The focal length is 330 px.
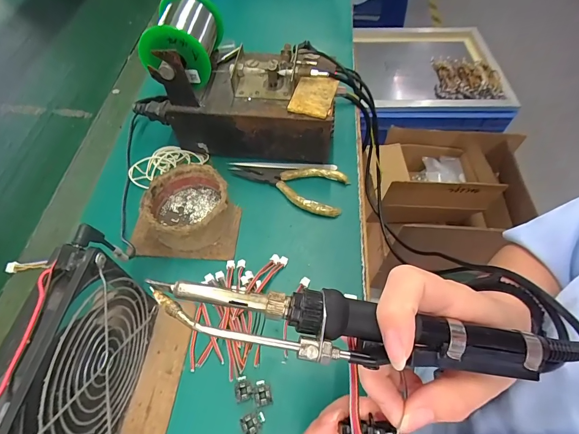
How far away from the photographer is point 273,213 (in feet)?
1.203

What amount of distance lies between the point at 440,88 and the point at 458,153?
245mm

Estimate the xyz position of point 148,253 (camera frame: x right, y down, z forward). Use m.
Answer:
(-0.145, 0.037, 0.341)

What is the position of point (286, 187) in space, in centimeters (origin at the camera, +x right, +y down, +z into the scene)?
(-0.4, -3.3, 37.2)

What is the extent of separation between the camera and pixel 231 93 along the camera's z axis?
1.180 ft

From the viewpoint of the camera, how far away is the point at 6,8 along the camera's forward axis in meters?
0.626

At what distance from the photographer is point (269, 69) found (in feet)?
1.171

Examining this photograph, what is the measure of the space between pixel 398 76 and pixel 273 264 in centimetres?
100.5

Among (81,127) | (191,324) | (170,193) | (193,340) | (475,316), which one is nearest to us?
(191,324)

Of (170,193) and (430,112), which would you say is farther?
(430,112)

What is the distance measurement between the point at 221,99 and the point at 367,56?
976mm

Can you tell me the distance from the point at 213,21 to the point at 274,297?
13.11 inches

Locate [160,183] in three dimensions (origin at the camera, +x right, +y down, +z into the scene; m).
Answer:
(-0.134, -0.034, 0.345)

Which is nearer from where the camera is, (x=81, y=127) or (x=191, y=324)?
(x=191, y=324)

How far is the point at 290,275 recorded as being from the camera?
327mm

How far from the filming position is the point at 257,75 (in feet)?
1.227

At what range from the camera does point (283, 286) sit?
32.3 cm

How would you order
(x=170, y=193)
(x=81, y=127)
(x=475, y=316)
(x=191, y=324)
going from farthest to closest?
(x=81, y=127) > (x=170, y=193) > (x=475, y=316) > (x=191, y=324)

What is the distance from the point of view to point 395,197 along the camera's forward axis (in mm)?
830

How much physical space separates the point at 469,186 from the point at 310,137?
609 millimetres

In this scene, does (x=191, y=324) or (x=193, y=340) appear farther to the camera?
(x=193, y=340)

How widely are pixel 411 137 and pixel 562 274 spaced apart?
736 millimetres

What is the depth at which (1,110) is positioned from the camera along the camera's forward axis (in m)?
0.449
